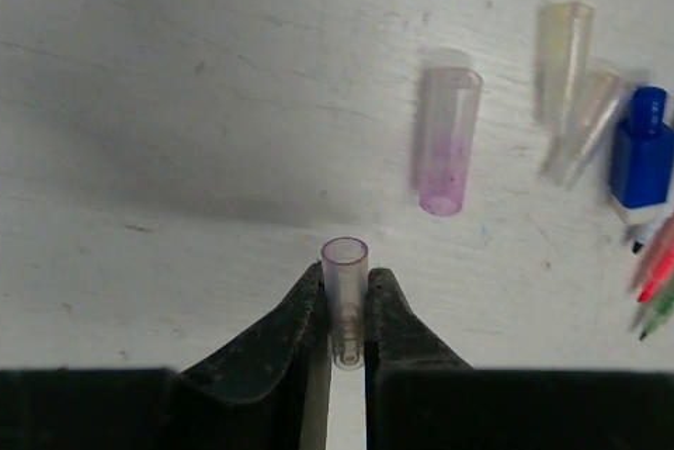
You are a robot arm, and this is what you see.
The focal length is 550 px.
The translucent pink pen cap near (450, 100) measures 0.5 in across.
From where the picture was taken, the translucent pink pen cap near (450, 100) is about 5.5 in away.
